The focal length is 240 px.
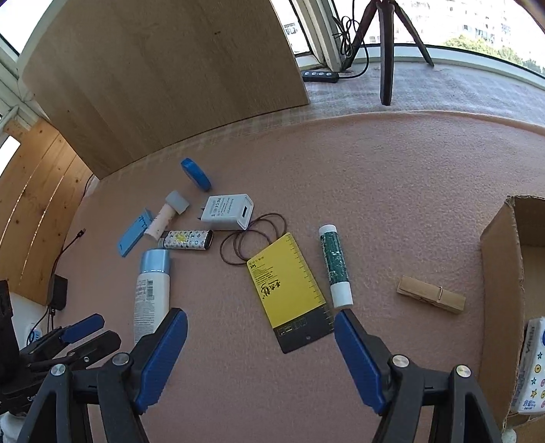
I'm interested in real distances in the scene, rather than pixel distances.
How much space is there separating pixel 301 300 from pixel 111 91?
466 millimetres

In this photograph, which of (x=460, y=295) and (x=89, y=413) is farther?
(x=89, y=413)

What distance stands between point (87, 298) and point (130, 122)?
337 millimetres

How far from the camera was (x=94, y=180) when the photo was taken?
1.769ft

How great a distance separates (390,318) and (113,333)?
0.757ft

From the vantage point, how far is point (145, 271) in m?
0.233

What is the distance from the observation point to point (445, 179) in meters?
0.194

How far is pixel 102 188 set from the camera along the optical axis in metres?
0.477

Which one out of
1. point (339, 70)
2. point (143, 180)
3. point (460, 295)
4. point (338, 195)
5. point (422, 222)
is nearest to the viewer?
point (460, 295)

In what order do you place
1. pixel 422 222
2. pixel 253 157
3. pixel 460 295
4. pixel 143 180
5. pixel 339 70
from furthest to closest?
pixel 143 180 > pixel 339 70 > pixel 253 157 > pixel 422 222 > pixel 460 295

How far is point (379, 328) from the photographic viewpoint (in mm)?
157

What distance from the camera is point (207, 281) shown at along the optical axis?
23.3cm

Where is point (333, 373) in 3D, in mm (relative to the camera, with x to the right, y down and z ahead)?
(49, 114, 151)

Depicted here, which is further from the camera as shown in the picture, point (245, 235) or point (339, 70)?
point (339, 70)

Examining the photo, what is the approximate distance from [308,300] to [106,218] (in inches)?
16.52

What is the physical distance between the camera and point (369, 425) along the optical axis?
0.117 meters

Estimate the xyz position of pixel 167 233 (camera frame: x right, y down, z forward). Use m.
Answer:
(-0.131, 0.013, 0.277)

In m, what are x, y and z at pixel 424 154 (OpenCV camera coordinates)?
(0.167, -0.077, 0.216)

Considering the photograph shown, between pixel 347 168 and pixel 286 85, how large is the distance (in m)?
0.166

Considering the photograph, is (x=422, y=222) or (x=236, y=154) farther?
(x=236, y=154)

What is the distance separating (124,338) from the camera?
23.4cm

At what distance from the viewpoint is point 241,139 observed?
33.3 centimetres

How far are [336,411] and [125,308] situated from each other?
0.279 metres
